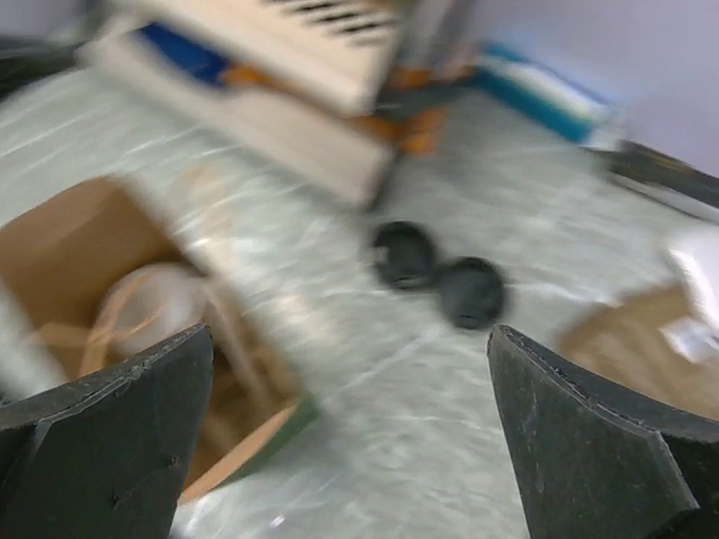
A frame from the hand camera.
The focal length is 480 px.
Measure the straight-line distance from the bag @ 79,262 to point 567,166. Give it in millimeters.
581

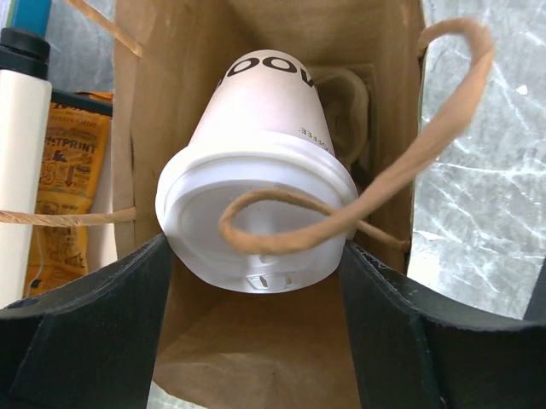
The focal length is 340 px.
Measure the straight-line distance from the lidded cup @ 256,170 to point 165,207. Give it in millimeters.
42

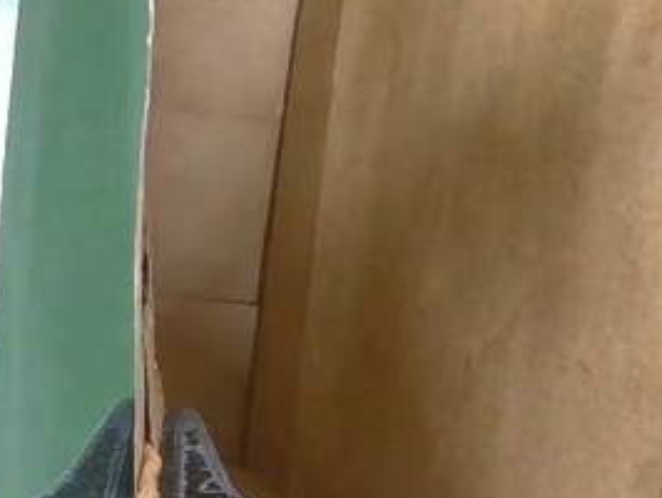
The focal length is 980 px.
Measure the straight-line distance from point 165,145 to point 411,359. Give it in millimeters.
147

